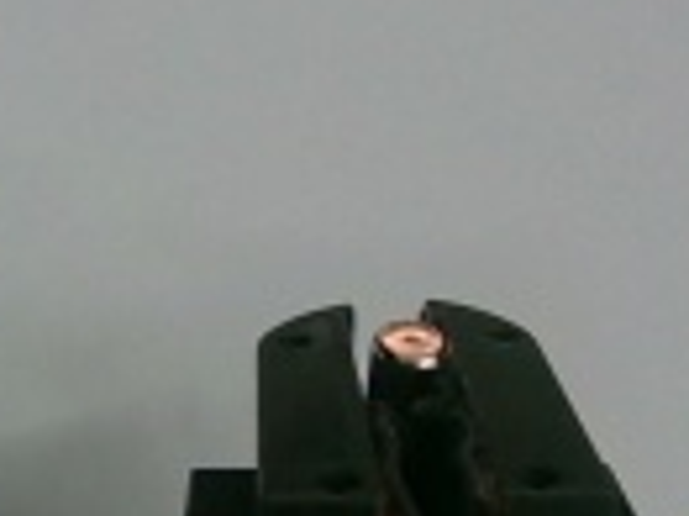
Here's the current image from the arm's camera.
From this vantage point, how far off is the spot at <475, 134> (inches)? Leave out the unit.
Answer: 8.5
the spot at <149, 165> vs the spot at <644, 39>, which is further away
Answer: spot at <644, 39>
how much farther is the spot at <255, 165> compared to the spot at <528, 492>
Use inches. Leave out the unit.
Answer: 4.5
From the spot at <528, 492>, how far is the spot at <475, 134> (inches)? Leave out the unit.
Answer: 5.7
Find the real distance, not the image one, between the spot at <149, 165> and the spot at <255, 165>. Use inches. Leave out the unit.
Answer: 0.7
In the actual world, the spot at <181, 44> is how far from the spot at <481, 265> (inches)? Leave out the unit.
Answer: 2.6
